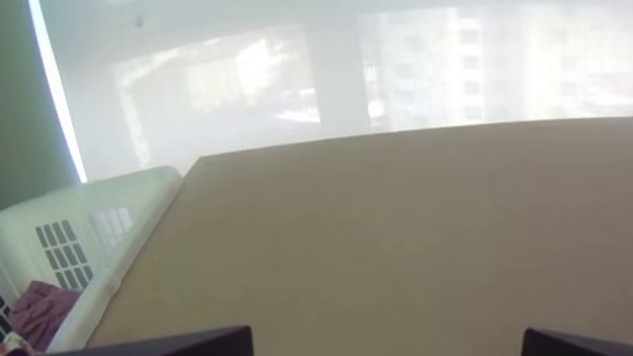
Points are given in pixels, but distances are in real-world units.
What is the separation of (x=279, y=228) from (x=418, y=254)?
0.438ft

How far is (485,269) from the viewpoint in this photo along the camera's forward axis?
0.305 meters

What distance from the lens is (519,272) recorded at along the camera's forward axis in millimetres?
295

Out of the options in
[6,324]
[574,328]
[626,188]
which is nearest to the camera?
[574,328]

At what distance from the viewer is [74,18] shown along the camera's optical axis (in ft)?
2.499

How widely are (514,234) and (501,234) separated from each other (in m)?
0.011

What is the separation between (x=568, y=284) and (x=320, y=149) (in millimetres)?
351

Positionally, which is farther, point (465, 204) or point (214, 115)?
point (214, 115)

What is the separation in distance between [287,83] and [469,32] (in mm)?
312

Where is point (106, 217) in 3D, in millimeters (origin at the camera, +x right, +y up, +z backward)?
(-300, -49, -606)

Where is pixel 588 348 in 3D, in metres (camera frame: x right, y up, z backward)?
(0.049, -0.031, -0.070)

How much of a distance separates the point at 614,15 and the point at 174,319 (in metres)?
0.786

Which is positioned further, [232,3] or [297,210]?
[232,3]

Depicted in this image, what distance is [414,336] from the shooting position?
263 mm

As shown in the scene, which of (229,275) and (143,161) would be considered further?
(143,161)

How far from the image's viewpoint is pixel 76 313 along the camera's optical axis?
0.325 metres

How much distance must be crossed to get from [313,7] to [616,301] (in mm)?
618

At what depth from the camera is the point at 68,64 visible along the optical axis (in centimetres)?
80.7

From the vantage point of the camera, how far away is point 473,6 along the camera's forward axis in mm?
676

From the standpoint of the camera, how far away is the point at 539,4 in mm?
655

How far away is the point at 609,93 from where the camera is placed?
0.696m

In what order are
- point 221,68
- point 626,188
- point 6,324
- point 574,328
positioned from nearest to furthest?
point 574,328 → point 626,188 → point 6,324 → point 221,68

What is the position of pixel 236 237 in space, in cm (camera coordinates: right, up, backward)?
(-7.3, -5.3, -41.1)
